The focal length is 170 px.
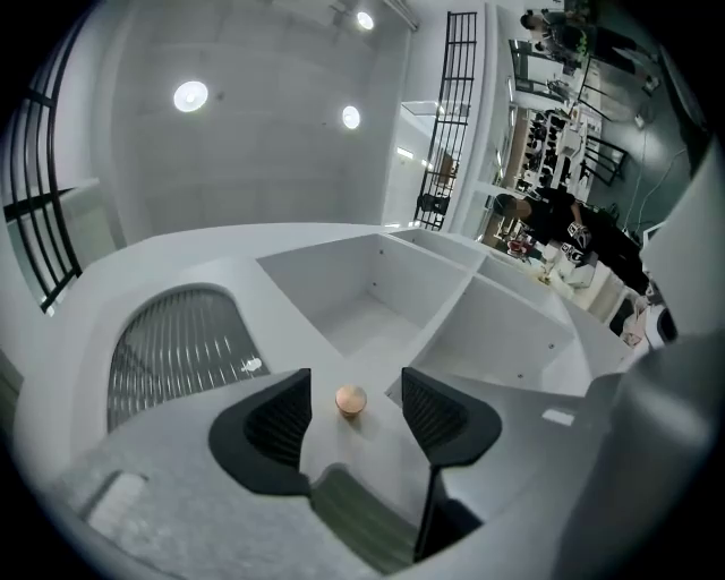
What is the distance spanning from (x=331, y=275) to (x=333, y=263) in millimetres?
40

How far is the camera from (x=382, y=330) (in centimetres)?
53.9

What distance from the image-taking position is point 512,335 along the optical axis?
1.176ft

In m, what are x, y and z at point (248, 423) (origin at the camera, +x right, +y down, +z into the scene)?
(-0.040, 0.048, 0.045)

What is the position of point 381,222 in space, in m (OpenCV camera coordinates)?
(0.672, -2.241, 5.587)

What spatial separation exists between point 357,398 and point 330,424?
3.6 cm

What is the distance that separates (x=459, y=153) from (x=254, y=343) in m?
5.258

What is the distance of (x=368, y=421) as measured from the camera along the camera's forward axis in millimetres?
107

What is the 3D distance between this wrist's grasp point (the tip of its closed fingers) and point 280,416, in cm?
6.5

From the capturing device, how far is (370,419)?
0.356 feet

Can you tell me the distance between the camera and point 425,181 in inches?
157.67

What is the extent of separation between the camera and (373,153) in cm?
441.5

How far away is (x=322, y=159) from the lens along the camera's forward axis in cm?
397.8

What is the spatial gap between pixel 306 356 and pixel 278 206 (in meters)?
4.873

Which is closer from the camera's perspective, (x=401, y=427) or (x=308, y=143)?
(x=401, y=427)

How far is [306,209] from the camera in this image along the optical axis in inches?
176.67

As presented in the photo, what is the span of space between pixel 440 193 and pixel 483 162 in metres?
1.358

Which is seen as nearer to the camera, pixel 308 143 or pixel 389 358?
pixel 389 358

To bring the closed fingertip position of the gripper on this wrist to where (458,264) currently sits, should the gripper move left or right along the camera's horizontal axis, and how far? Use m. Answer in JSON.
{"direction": "right", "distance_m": 0.260}

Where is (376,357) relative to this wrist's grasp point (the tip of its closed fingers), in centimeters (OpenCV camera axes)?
(3.4, 13.9, 34.6)

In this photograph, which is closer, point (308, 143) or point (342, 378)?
point (342, 378)

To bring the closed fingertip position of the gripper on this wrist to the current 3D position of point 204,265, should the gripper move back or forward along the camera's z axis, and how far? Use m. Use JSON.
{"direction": "forward", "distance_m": 0.136}

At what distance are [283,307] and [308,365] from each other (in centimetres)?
8.6

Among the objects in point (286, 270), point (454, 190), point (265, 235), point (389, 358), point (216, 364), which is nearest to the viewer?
point (216, 364)

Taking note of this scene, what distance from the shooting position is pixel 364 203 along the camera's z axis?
17.154 ft

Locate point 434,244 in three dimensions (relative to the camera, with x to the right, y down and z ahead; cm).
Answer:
(32.6, -19.8, 71.8)

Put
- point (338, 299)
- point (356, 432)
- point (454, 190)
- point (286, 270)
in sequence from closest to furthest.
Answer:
point (356, 432) → point (286, 270) → point (338, 299) → point (454, 190)
